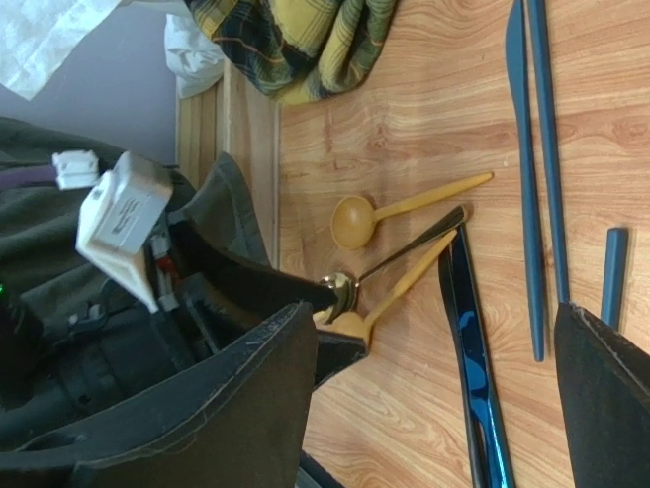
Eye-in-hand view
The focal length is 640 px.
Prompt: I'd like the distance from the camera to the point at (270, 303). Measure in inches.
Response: 17.5

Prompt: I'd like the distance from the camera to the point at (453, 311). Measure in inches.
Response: 14.6

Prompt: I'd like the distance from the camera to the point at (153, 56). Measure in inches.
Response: 33.5

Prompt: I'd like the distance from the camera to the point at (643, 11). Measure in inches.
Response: 9.8

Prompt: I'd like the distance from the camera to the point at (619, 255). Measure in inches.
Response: 10.1

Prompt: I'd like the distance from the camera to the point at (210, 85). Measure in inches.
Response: 31.8

